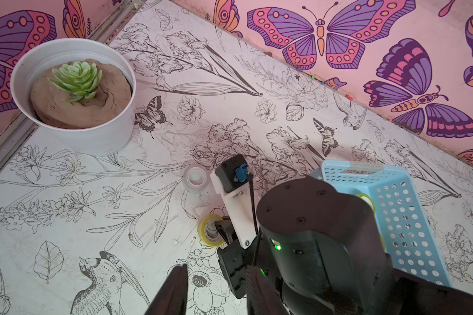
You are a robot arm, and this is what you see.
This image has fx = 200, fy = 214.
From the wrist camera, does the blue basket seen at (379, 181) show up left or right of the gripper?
Right for the blue basket seen at (379, 181).
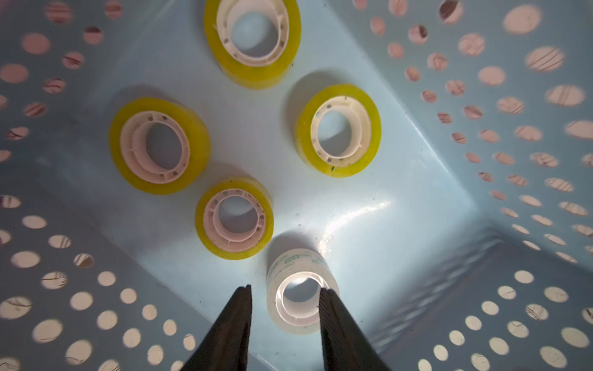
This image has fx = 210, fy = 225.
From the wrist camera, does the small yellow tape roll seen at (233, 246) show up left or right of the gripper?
Left for the small yellow tape roll seen at (233, 246).
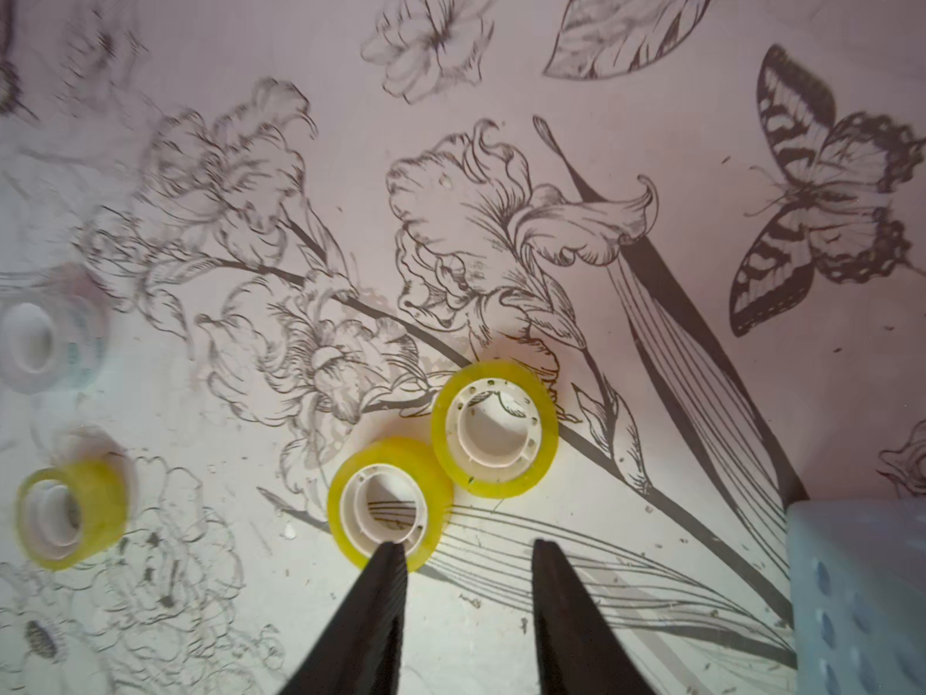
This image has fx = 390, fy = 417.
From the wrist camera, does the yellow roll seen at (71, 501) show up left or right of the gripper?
Left for the yellow roll seen at (71, 501).
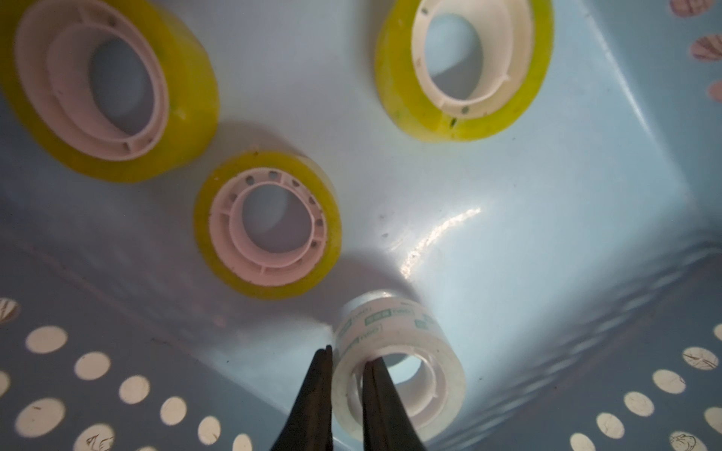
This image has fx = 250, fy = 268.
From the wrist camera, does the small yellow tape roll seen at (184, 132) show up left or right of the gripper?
Left for the small yellow tape roll seen at (184, 132).
